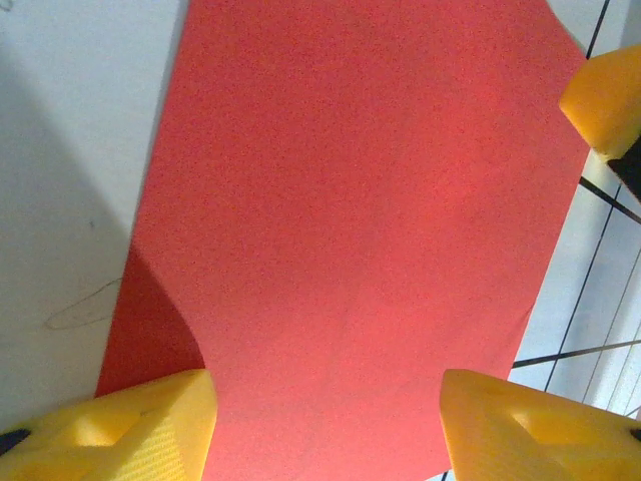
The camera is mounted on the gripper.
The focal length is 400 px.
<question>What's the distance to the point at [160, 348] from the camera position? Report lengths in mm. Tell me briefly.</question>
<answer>The point at [160, 348] is at a depth of 84 mm.</answer>
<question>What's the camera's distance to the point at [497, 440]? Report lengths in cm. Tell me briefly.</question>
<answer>The point at [497, 440] appears at a camera distance of 6.6 cm.</answer>
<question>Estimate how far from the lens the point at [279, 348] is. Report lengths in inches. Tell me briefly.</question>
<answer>In camera coordinates, the point at [279, 348] has a depth of 4.1 in.</answer>
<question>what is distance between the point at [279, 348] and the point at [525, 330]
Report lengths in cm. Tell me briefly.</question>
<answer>distance from the point at [279, 348] to the point at [525, 330] is roughly 15.5 cm</answer>
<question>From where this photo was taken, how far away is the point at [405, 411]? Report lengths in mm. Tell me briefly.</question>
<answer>The depth of the point at [405, 411] is 152 mm.</answer>
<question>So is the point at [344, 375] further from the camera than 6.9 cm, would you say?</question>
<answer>Yep.</answer>
